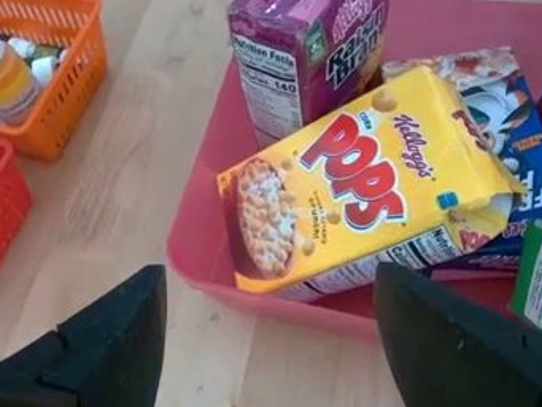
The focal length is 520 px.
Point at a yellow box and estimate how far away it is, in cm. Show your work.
Position in the image: (383, 186)
Edge pixels: (235, 271), (480, 139)
Span in pixels = √((480 - 235)² + (271 - 139)²) = 278 px
Real span ≈ 12.4 cm
Distance from the camera = focal length · real span / span in pixels = 520 · 12.4 / 278 = 23.2 cm
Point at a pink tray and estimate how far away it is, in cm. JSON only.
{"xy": [441, 26], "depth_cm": 29.2}
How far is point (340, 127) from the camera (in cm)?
24.3
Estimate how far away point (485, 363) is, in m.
0.068
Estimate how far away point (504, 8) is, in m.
0.274
